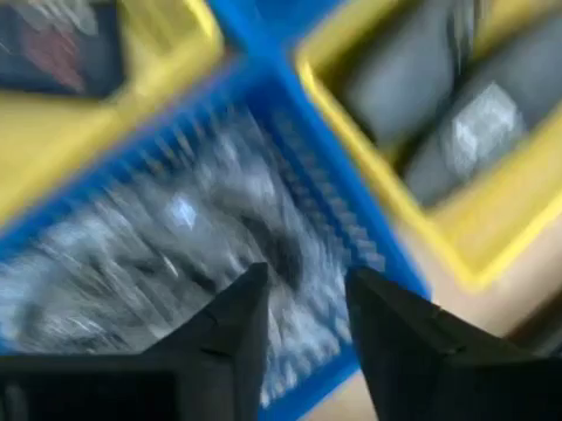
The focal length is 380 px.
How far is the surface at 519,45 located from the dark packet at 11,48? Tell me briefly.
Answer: Roughly 0.211 m in a straight line.
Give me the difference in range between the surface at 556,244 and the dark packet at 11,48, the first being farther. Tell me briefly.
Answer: The gap is 0.072 m.
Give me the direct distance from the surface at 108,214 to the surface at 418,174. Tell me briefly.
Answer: My estimate is 0.129 m.
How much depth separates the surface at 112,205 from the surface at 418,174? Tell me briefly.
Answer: Roughly 0.044 m farther from the camera.
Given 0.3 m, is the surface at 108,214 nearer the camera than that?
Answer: yes
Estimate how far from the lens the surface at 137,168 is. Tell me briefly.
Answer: Maybe 0.126 m.
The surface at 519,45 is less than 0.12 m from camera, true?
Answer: no
